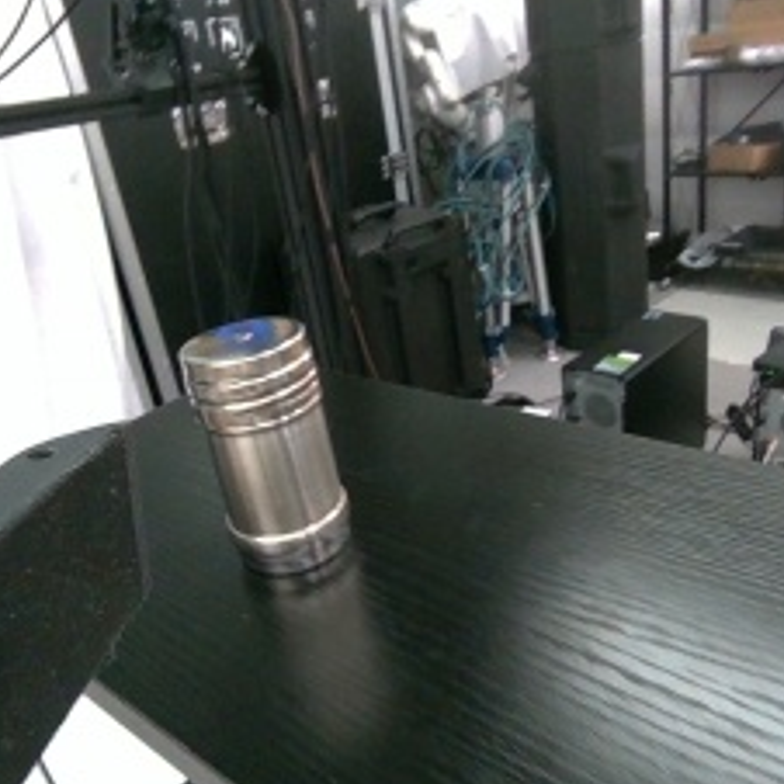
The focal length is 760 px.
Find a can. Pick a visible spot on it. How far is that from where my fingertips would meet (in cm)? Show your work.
Where the fingertips would meet: at (492, 447), depth ~ 11.2 cm
Can: at (265, 445), depth ~ 23.7 cm
Forward = object depth - fingertip depth = 23.7 - 11.2 = 12.5 cm
Right of the fingertips ~ -6.1 cm
Down from the fingertips ~ 0.7 cm
Total distance = sqrt(forward**2 + right**2 + down**2) = sqrt(12.5**2 + (-6.1)**2 + 0.7**2) = 13.9 cm
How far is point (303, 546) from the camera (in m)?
0.252
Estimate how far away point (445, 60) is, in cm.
253.7
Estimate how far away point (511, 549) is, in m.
0.253
